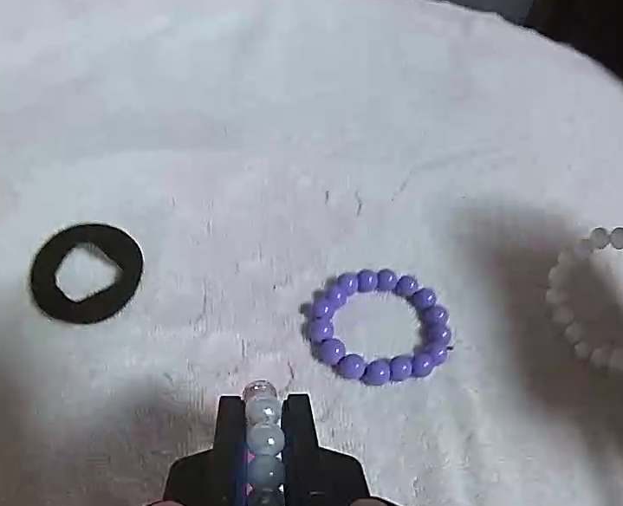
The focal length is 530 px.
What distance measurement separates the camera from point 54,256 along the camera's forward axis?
0.20 meters

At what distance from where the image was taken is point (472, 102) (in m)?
0.38

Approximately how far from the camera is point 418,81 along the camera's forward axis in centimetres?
38.9

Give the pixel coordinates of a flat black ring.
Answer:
[87,274]

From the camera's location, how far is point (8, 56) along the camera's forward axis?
33.1 cm

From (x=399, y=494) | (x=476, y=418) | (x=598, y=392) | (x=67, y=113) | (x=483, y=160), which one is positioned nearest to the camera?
(x=399, y=494)

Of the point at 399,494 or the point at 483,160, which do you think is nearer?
the point at 399,494

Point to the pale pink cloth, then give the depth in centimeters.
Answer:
(170, 131), 27.8 centimeters

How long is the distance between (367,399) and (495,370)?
5.9cm

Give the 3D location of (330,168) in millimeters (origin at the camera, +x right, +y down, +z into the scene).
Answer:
(10, -44, 277)

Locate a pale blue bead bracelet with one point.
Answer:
[262,443]

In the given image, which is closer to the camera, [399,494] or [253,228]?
[399,494]

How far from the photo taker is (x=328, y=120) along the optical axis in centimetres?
31.4

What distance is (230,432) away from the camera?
0.10 meters

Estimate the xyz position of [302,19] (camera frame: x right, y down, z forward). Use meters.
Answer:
(-0.004, -0.207, 0.441)

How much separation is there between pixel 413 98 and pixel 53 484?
32.6 centimetres

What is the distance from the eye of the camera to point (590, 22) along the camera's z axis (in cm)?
87.7

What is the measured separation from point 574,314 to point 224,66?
10.53 inches

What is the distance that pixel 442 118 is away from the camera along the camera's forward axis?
0.35m

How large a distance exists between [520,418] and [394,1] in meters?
0.52

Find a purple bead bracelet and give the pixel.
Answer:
(378, 326)
